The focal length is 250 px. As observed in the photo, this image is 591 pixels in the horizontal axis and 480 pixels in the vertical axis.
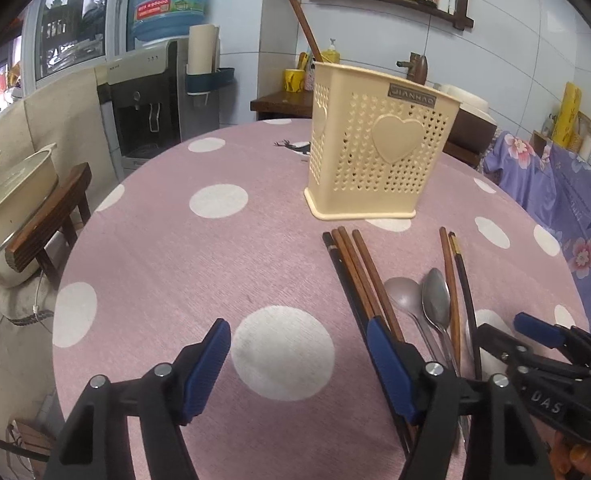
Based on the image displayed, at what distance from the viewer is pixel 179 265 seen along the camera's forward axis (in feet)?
0.647

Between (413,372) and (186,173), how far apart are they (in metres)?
0.349

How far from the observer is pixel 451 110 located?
0.179m

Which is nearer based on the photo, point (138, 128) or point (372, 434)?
point (372, 434)

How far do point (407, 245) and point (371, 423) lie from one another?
177mm

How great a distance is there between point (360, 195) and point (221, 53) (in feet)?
2.804

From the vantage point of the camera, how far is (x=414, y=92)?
166mm

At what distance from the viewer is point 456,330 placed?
15.5 cm

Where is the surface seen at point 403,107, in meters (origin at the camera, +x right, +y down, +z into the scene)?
(0.093, -0.116, 0.177)

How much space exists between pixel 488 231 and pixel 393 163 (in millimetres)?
201

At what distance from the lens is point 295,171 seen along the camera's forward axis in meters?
0.335

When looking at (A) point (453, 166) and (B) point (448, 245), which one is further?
(A) point (453, 166)

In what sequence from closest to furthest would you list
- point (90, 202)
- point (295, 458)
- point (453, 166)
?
point (295, 458) < point (453, 166) < point (90, 202)

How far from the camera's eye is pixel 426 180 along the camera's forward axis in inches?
9.61

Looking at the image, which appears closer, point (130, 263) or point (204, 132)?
point (130, 263)

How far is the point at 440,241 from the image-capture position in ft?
0.812

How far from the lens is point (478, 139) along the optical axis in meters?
0.563

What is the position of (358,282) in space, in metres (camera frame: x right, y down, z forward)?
(0.051, 0.034, 0.192)

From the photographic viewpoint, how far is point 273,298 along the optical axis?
0.180 metres

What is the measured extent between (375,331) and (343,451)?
0.079m

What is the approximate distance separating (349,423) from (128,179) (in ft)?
1.317

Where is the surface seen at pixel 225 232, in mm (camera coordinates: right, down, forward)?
(-67, -8, 231)

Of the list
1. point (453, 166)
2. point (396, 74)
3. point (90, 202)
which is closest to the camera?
point (453, 166)
